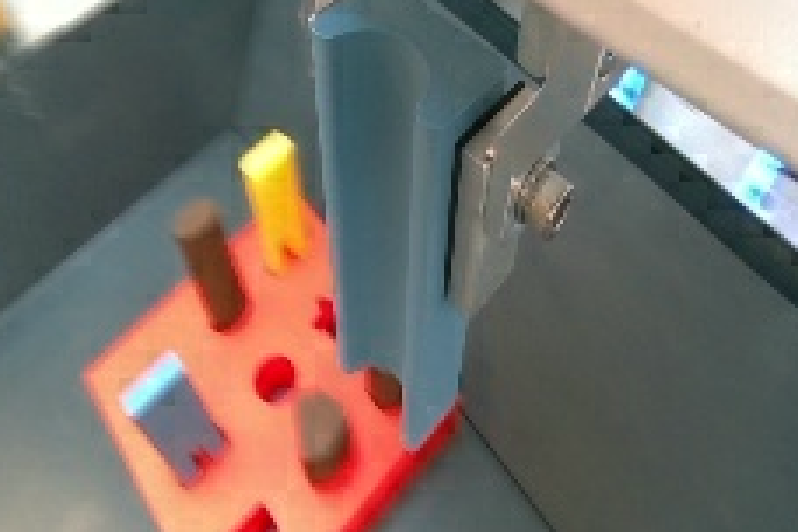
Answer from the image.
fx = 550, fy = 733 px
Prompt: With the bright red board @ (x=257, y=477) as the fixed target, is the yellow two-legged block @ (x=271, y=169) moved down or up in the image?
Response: Down.

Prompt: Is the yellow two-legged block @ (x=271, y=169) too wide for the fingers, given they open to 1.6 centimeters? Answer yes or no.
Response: Yes.

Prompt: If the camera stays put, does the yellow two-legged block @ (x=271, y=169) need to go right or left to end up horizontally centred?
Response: Right.

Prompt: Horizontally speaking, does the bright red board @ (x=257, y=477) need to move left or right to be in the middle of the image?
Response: Right.

